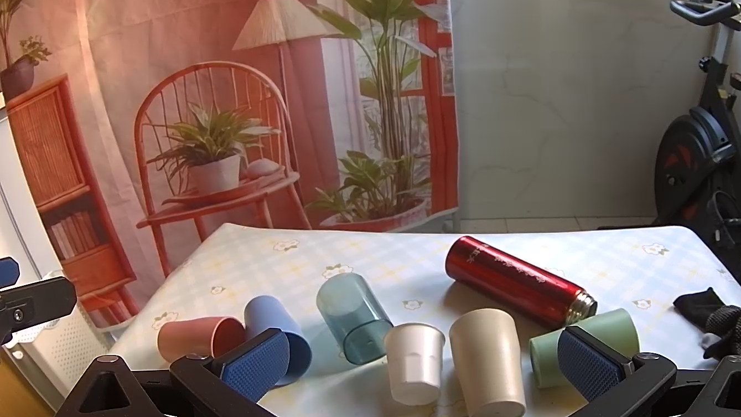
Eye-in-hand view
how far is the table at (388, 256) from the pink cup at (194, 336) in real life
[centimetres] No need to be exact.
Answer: 33 cm.
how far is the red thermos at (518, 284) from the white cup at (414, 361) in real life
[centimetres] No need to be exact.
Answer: 17 cm.
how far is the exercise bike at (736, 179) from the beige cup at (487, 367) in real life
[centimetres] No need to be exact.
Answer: 104 cm.
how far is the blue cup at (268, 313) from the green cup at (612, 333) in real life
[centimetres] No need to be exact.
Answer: 39 cm.
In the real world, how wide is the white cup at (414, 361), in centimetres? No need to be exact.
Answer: 6 cm.
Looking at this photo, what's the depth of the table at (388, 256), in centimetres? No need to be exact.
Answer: 67 cm.
